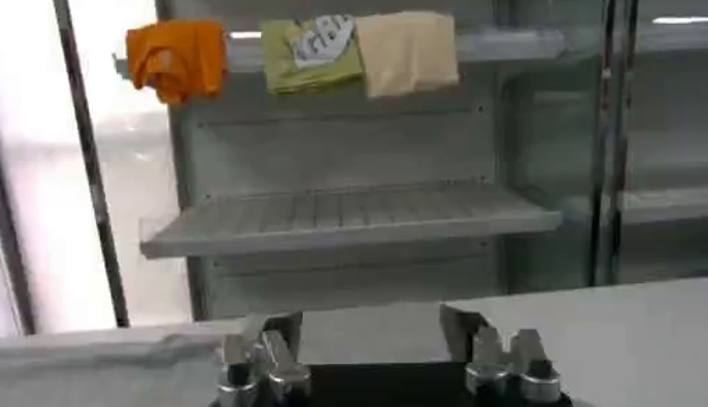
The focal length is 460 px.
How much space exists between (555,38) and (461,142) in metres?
0.419

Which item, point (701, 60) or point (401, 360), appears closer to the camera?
point (401, 360)

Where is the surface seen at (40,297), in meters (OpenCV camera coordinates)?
(-1.108, 0.334, 1.619)

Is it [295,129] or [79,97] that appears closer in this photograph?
[79,97]

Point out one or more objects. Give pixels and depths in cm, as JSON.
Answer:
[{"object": "shirt", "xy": [195, 57], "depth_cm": 88.9}]

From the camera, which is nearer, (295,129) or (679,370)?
(679,370)

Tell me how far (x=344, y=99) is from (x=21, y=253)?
1.252m

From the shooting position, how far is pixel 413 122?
4.290ft

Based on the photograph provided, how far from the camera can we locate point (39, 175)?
1.539 m

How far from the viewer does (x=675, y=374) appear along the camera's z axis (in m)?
0.305

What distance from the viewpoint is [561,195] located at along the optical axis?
1.024 metres

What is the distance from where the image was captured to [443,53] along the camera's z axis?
3.003 feet

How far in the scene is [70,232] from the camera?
1573 millimetres

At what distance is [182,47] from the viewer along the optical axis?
0.885 m

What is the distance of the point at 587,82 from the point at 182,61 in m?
0.776

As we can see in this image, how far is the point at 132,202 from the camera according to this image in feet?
5.061

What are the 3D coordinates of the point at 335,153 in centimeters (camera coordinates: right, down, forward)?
(-5.2, -14.0, 131.2)

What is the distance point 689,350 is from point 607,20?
2.210 ft
